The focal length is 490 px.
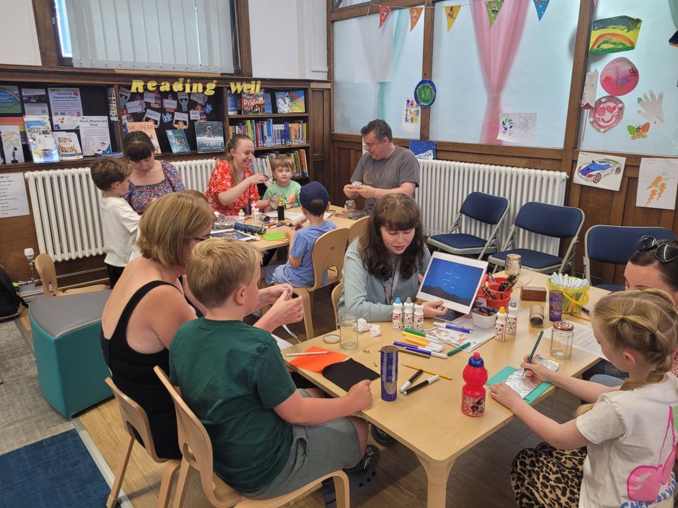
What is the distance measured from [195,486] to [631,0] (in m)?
4.27

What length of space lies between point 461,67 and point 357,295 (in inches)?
138

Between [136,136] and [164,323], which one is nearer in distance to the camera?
[164,323]

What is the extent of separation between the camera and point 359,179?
4.51 metres

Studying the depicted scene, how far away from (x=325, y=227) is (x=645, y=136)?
252cm

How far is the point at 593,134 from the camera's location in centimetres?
400

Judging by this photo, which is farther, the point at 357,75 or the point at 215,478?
the point at 357,75

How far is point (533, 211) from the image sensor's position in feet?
13.7

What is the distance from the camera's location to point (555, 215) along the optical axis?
4.03 metres

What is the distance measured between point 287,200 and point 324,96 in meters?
2.21

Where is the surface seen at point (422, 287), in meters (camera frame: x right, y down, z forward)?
(0.38, 0.15, 2.21)

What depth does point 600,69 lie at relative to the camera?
12.7 ft

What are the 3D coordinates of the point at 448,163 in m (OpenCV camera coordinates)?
(1.11, -0.91, 4.98)

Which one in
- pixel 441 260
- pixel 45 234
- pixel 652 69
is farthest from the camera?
pixel 45 234

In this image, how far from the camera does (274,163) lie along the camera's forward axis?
4.55 m

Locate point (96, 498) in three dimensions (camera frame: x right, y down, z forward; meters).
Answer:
(-1.07, 1.07, 2.17)

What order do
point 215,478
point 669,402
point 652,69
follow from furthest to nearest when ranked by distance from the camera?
point 652,69, point 215,478, point 669,402

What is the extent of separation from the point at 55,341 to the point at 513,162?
3.89 metres

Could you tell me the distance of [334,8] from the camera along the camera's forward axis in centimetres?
587

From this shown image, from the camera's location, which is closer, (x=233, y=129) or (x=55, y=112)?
(x=55, y=112)

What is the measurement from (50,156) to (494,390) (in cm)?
428

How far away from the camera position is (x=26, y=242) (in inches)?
173

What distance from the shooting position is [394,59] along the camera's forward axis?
5402 mm
